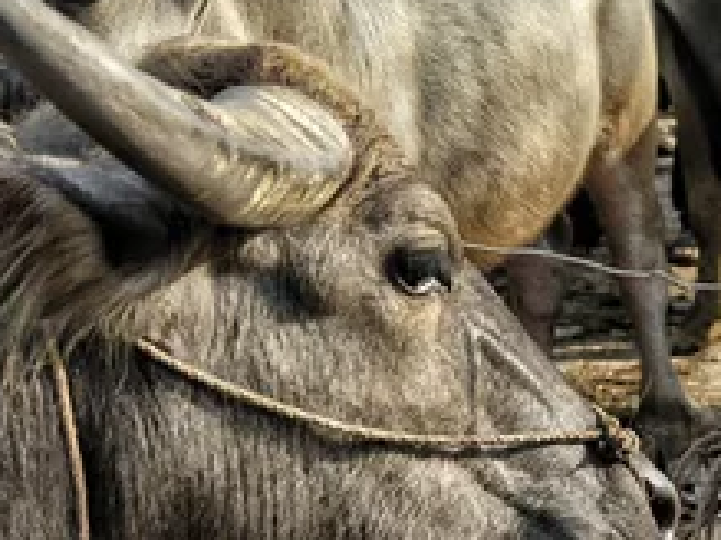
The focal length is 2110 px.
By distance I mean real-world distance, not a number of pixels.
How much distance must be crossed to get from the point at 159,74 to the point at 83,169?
12.9 inches

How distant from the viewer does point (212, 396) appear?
2.53 meters

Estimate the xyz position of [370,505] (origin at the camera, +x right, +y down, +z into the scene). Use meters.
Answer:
(0.01, 0.30, 2.69)

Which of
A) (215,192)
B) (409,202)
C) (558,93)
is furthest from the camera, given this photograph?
(558,93)

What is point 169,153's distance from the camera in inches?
84.1

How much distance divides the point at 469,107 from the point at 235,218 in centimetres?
316

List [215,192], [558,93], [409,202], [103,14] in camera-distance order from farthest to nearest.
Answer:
[558,93] > [103,14] > [409,202] > [215,192]

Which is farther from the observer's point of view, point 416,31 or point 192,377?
point 416,31

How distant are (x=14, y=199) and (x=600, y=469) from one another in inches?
41.3

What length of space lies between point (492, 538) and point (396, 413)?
0.84ft

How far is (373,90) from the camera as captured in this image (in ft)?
16.9

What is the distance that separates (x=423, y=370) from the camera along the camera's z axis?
2.72m

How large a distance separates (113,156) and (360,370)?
51cm

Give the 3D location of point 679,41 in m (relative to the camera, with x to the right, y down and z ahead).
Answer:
(1.10, -0.79, 7.19)

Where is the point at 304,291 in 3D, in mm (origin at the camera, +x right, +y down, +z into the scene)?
(-68, 26, 2577)

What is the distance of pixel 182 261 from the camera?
2373mm

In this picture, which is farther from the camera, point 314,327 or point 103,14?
point 103,14

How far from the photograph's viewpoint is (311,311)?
259 cm

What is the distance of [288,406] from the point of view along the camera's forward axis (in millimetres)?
2569

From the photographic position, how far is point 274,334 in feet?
8.41

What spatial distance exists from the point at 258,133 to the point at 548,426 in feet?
2.40

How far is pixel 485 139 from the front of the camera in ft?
17.9

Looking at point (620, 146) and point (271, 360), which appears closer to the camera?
point (271, 360)
